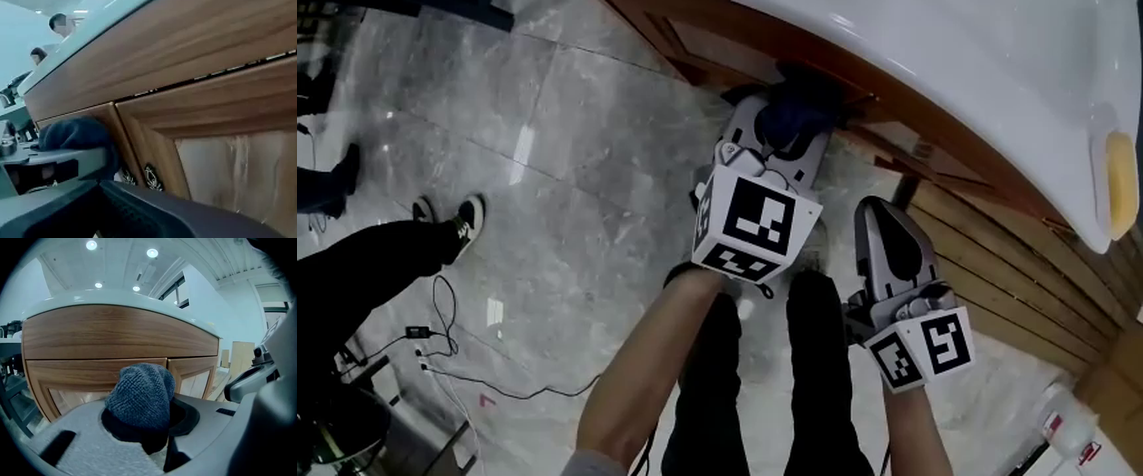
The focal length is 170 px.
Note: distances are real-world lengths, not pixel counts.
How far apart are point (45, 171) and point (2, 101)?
3027mm

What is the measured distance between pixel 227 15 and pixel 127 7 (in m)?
0.08

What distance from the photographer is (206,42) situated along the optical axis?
0.385ft

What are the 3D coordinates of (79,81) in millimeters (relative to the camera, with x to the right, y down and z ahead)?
(-88, -48, 202)

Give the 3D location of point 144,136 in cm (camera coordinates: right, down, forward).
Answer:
(-0.4, 2.0, 18.7)

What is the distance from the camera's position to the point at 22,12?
108.72 inches

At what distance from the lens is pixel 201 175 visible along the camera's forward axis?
181mm

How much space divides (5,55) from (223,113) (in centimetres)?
367.2

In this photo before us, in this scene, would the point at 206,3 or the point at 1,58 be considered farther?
the point at 1,58

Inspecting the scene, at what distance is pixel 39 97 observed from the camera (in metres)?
0.28

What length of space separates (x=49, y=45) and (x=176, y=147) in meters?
4.30

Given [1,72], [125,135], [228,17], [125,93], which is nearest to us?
[228,17]

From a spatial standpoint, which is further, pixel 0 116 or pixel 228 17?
pixel 0 116

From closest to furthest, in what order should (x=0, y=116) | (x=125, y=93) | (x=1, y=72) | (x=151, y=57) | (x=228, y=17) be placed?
(x=228, y=17), (x=151, y=57), (x=125, y=93), (x=0, y=116), (x=1, y=72)

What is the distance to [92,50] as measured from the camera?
169mm

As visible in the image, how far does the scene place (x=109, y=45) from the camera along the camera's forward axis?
155 millimetres

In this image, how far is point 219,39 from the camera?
0.11 m

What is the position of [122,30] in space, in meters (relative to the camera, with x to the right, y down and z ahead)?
(-0.021, -0.081, 0.142)

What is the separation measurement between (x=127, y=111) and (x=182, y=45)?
3.52 inches

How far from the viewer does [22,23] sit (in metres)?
2.73

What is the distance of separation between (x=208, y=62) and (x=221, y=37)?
20mm

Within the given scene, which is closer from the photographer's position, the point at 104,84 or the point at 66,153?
the point at 66,153

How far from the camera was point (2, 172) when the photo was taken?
10.7 cm
